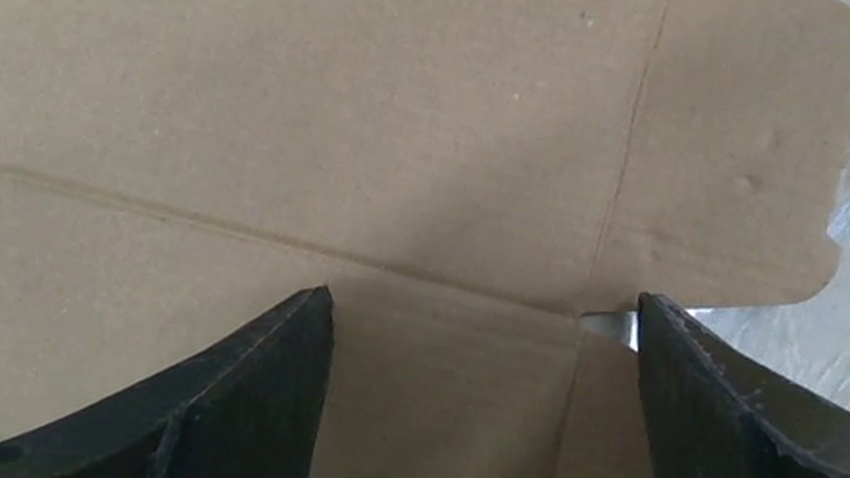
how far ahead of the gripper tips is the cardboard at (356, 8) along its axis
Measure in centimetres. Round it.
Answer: 5
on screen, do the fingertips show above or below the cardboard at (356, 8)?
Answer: below
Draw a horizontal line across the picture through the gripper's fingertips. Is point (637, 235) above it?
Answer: yes
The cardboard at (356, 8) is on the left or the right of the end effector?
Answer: left
